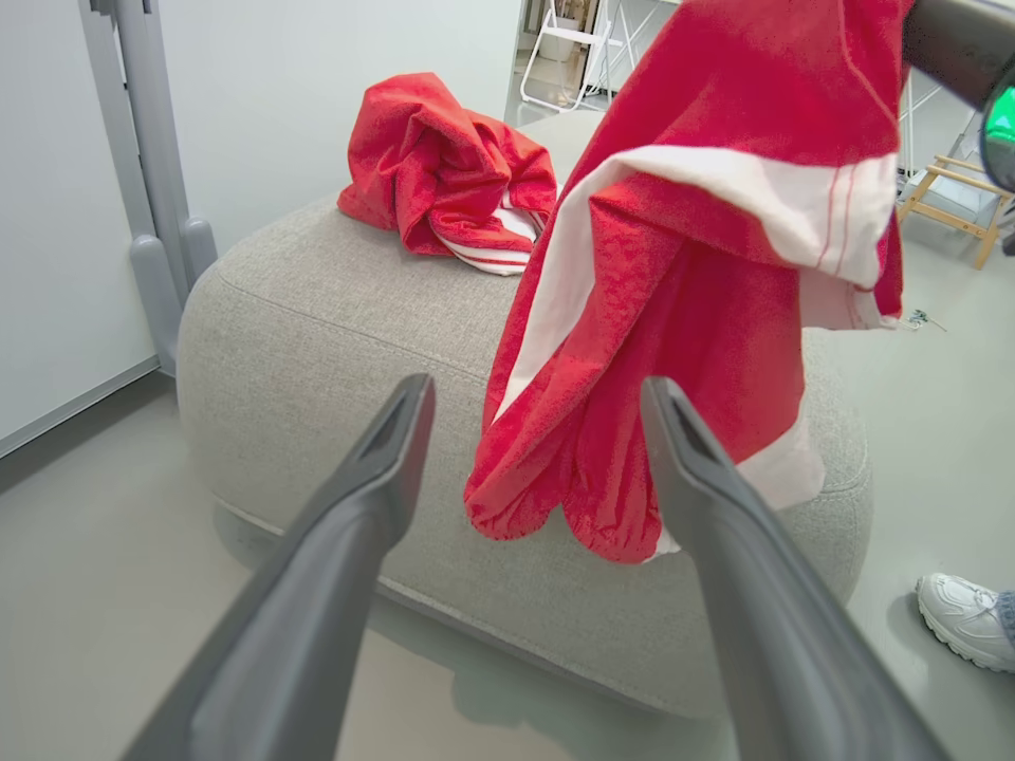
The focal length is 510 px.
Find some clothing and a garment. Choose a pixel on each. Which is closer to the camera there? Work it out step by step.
Clothing: pixel (717, 244), depth ≈ 17.0 cm
Garment: pixel (454, 178), depth ≈ 37.0 cm
Comparison: 17.0 < 37.0
Closer to the camera: clothing
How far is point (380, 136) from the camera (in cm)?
36.1
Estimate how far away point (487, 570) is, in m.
0.37
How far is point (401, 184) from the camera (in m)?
0.37
